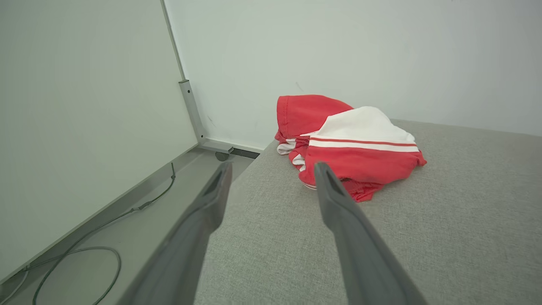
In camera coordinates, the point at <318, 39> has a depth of 60.4 centimetres.
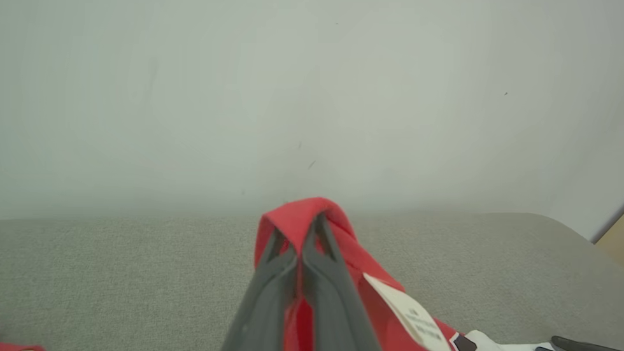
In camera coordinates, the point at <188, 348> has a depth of 23.2 centimetres.
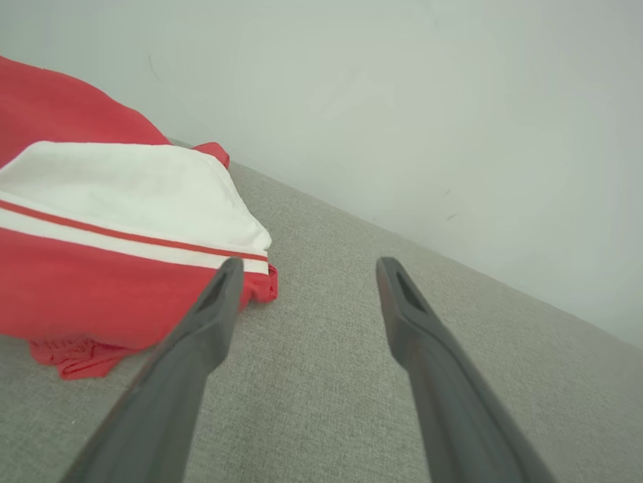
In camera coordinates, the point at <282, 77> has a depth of 50.5 centimetres.
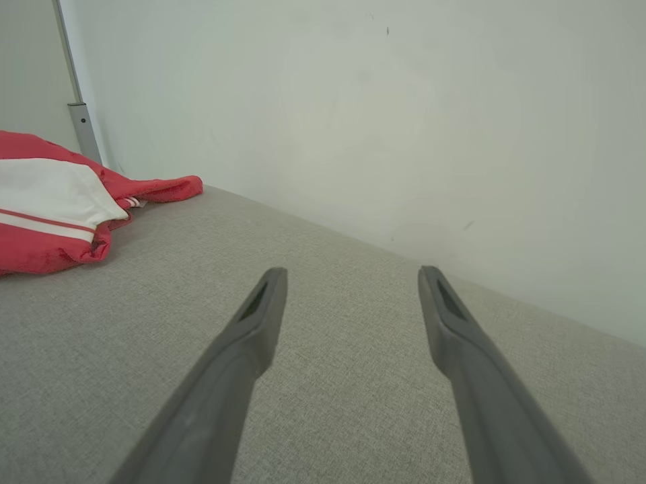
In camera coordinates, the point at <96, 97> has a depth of 94.7 centimetres.
